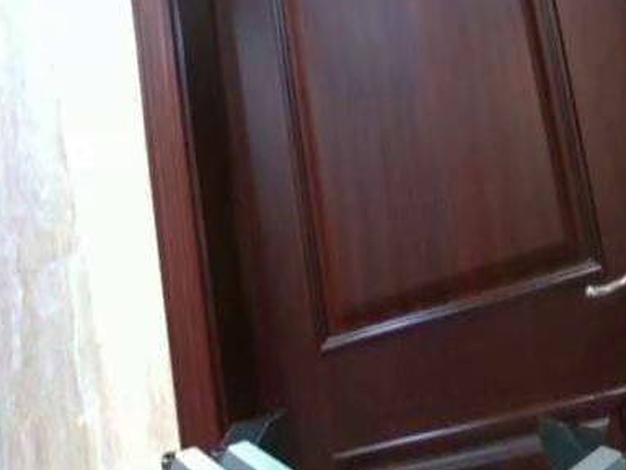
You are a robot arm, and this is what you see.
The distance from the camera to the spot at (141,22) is 919 millimetres.
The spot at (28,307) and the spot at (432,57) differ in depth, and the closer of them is the spot at (432,57).
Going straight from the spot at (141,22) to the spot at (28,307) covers 414 millimetres.
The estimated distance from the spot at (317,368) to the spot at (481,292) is 279 millimetres.
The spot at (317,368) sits 861 millimetres from the camera.
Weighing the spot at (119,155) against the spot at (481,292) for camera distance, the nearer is the spot at (481,292).
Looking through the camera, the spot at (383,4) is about 875 millimetres away.
